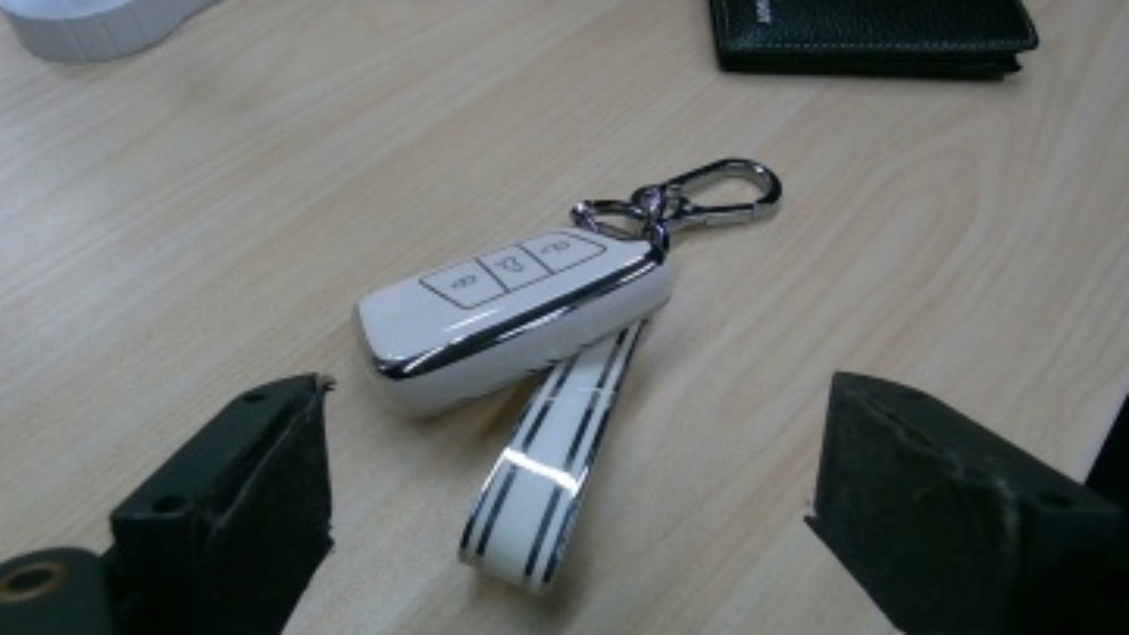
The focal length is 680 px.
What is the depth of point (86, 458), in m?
0.148
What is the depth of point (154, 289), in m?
0.174
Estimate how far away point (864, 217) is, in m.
0.186
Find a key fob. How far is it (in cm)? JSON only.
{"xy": [473, 323], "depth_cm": 13.3}
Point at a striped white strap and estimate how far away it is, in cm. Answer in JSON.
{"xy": [530, 502], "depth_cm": 12.0}
